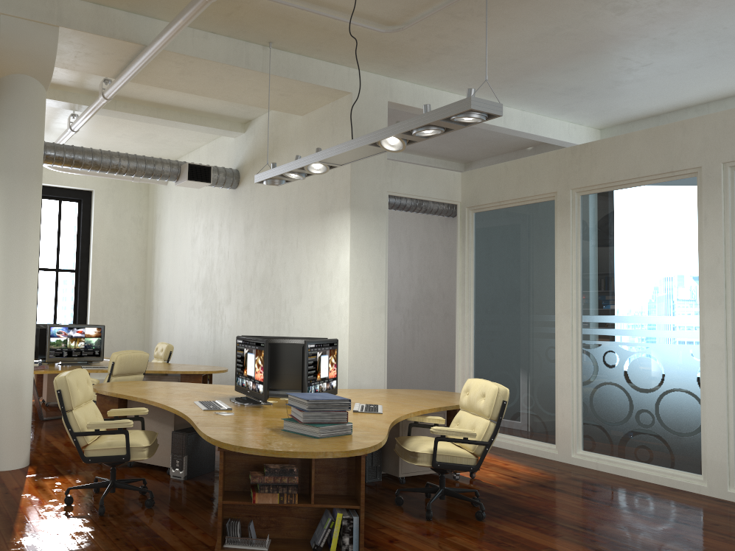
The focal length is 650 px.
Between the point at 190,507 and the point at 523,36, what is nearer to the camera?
the point at 190,507

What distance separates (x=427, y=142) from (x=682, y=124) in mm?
4925

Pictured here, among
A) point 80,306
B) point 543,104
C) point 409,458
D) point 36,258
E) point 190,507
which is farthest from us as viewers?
point 80,306

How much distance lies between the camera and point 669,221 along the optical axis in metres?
6.92

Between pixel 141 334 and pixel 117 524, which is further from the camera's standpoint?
pixel 141 334

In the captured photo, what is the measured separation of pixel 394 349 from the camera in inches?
554

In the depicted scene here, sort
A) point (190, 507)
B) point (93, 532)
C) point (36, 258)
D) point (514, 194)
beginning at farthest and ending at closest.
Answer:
point (514, 194), point (36, 258), point (190, 507), point (93, 532)

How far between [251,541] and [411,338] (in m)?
9.94

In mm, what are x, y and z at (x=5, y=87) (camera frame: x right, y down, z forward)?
(-3368, -1782, 5643)

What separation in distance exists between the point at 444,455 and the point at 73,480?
3130 mm

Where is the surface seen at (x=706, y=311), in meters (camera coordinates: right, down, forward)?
(2.97, 0.32, 6.54)

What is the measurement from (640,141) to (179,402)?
16.9 feet

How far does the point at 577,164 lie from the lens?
761cm

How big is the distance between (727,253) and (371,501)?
12.6 feet

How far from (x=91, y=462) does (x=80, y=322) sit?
870 cm

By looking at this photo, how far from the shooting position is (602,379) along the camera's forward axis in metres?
7.34

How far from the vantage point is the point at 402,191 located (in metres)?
8.24

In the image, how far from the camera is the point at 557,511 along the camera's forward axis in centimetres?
554

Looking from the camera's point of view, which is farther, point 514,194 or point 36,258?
point 514,194

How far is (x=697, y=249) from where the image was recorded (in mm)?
6711

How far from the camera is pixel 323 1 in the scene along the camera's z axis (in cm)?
616

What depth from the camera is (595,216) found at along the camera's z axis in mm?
7506

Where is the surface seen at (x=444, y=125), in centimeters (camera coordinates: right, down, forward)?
(54, -108, 491)
